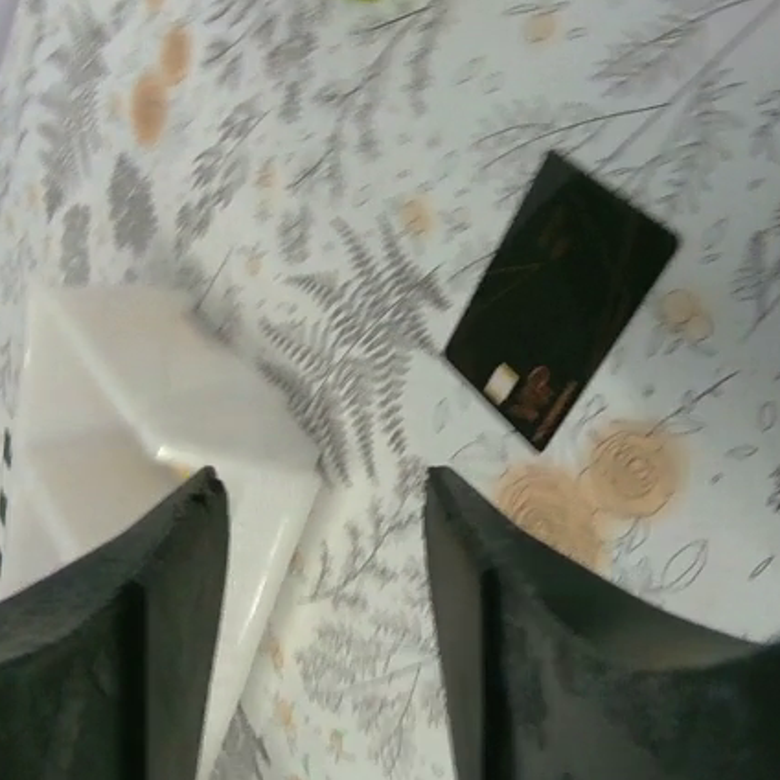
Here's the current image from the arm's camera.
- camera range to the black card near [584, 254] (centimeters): 24.3
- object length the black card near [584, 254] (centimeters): 8.1
